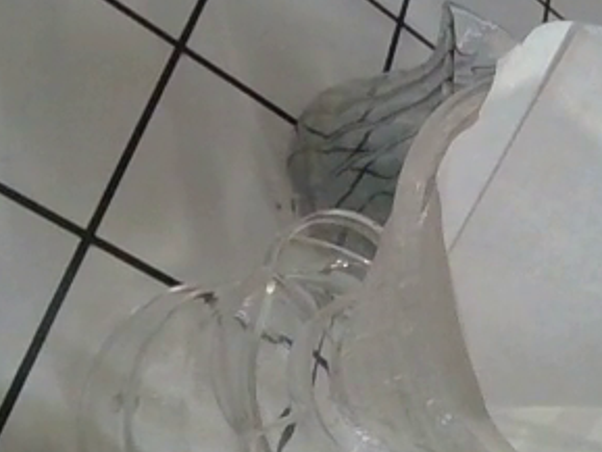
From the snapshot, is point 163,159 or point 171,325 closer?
point 171,325

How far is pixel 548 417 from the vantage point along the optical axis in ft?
0.65

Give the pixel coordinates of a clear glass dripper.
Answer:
[340, 425]

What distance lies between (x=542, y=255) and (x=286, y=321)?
0.513ft

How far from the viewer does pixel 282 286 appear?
1.083ft

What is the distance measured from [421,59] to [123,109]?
18.2 centimetres

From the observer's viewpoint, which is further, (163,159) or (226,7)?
(226,7)

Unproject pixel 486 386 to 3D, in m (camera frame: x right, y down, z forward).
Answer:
(0.047, 0.040, 0.207)

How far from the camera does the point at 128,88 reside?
0.33 metres

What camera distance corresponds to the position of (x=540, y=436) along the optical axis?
7.68 inches

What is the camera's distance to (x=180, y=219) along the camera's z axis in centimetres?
32.2

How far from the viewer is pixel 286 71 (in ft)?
1.25

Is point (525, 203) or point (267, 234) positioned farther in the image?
point (267, 234)

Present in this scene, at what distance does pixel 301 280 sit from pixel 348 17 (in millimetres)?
154

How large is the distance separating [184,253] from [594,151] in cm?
18.1

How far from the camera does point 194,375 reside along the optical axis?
0.30 m

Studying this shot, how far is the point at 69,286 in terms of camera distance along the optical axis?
28.8 cm

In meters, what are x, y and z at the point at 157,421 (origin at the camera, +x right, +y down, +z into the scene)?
(-0.050, 0.069, 0.289)
